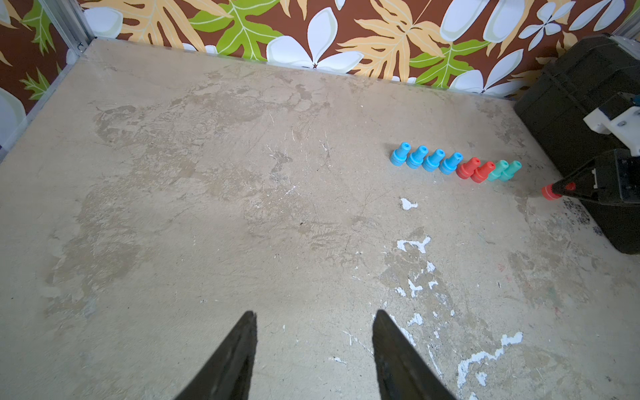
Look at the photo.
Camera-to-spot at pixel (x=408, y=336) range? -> Approx. 0.28 m.
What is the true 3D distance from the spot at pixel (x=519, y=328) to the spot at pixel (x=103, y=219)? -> Approx. 0.56 m.
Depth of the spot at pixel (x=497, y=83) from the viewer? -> Approx. 0.64 m.
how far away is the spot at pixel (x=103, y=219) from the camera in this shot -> Approx. 0.27 m.
